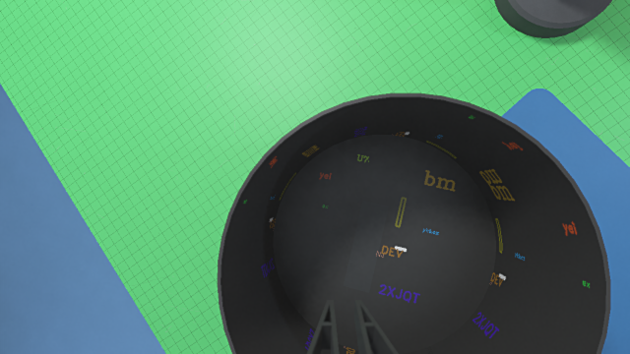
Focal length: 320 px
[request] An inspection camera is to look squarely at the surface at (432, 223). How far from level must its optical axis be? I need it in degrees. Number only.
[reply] 90
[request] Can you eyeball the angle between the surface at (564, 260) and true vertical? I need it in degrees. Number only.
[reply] 0
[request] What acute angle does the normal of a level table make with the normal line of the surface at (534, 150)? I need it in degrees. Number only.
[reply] 89
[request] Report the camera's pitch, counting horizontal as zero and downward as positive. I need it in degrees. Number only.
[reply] 84
